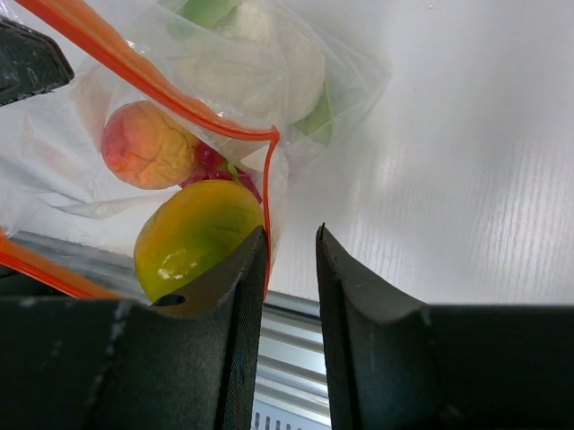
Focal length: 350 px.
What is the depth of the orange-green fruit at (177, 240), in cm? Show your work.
Physical size ≈ 6.8 cm
Edge pixels: (136, 268), (250, 192)
Apparent size = sqrt((250 - 136)^2 + (268 - 192)^2) = 137 px
Depth = focal length * physical size / apparent size = 350 * 6.8 / 137 = 17.4 cm
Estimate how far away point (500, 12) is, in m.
0.240
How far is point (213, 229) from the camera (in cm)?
16.5
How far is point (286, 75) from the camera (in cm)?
28.7
